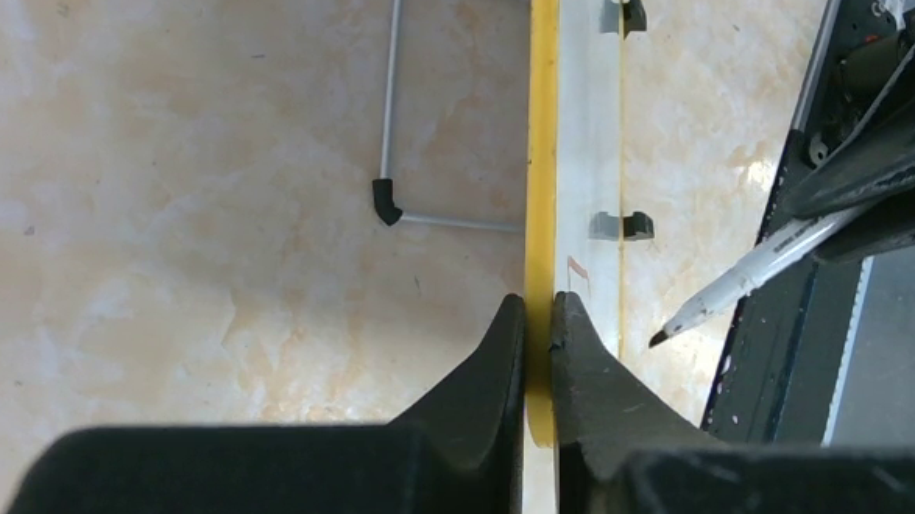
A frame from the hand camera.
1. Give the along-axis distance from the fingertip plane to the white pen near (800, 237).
3.7 centimeters
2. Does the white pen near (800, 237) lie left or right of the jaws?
right
